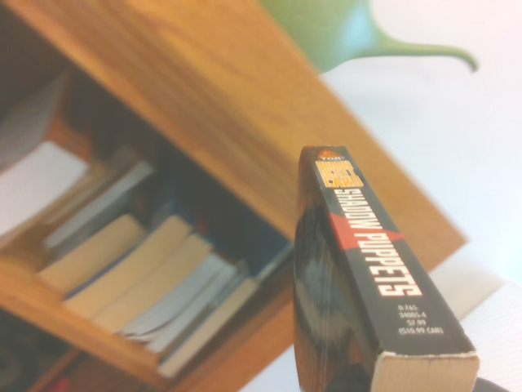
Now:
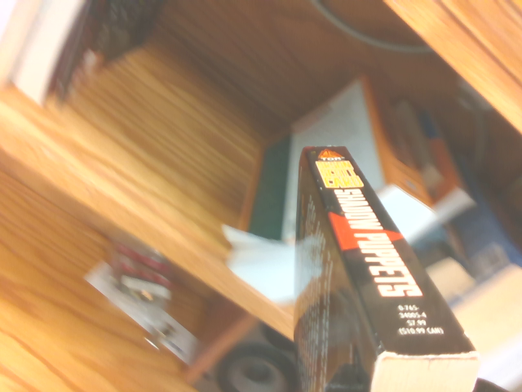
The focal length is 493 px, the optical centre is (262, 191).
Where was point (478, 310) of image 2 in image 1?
[150, 254]
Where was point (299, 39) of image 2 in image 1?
[24, 22]
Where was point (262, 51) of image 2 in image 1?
out of view
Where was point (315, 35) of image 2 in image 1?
hidden
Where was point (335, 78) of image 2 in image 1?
[62, 63]
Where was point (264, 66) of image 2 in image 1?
out of view
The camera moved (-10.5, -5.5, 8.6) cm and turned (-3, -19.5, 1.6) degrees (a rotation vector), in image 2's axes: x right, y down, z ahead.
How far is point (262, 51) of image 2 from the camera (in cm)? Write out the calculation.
Match in image 1: out of view, so can't triangulate
Depth ≈ 50.1 cm
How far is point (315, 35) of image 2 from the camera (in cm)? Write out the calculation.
Match in image 1: hidden, so can't triangulate
Depth ≈ 48.6 cm
